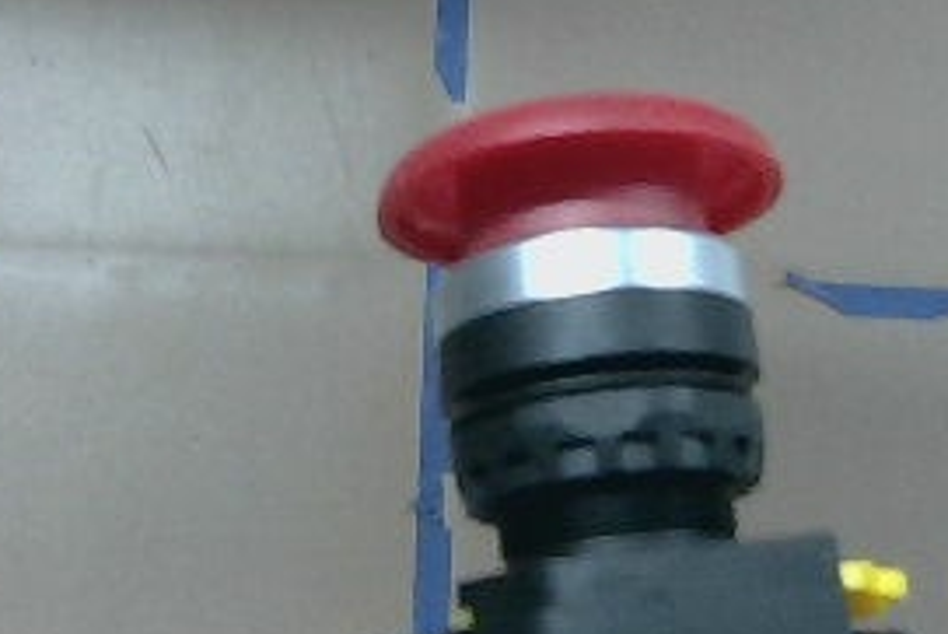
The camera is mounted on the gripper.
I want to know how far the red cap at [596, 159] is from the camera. 162 mm.
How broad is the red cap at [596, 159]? 13 mm.
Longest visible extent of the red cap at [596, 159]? 40 mm.
